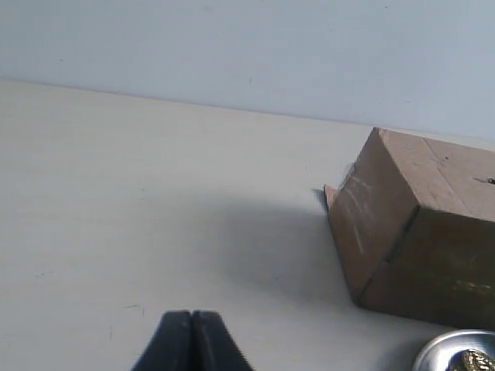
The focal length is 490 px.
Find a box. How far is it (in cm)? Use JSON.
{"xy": [418, 214], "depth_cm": 34.8}
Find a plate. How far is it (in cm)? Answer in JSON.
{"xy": [432, 360], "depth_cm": 36.0}
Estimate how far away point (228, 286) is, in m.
0.39
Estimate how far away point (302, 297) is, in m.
0.40
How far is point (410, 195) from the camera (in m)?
0.36
